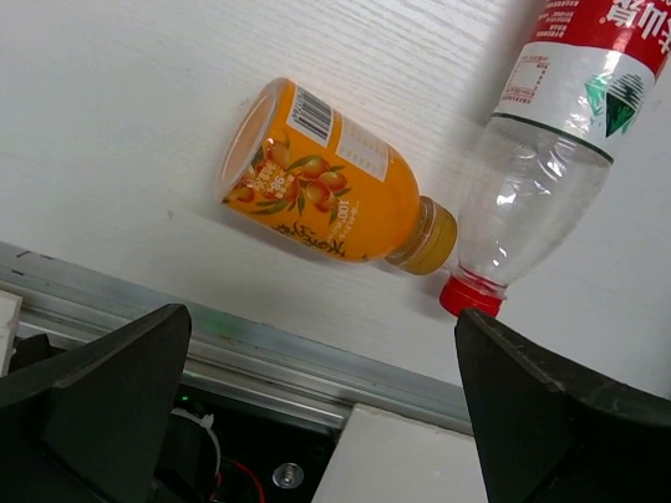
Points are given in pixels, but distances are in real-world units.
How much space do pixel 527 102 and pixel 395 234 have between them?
8.4cm

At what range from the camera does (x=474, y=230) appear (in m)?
0.25

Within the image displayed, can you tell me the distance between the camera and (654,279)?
304mm

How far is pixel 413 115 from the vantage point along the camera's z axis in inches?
10.44

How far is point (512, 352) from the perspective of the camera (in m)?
0.10

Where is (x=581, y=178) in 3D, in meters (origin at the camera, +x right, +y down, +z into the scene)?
(0.113, -0.033, 0.223)

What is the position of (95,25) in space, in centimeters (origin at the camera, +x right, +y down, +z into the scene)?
(-11.8, -11.1, 24.1)

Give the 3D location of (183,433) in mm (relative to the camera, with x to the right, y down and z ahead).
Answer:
(-84, 101, 269)

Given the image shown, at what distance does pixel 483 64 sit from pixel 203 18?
0.15 m

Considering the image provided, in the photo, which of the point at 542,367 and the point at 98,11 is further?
the point at 98,11

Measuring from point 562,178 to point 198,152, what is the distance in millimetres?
181

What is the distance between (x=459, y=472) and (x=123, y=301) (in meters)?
0.24

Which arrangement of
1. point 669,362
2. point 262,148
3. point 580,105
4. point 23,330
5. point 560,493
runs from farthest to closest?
point 669,362 > point 23,330 > point 580,105 > point 262,148 > point 560,493

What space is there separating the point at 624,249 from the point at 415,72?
16.8 centimetres

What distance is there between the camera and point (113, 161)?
25.8 centimetres

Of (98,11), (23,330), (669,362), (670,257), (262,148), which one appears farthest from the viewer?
(669,362)

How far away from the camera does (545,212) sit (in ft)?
0.75

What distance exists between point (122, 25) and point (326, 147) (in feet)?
0.43

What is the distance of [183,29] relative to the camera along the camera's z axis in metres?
0.24

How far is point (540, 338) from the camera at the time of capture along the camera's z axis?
308mm

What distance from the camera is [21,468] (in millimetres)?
72

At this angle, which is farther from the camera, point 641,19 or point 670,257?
point 670,257

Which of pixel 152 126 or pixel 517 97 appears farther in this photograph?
pixel 152 126
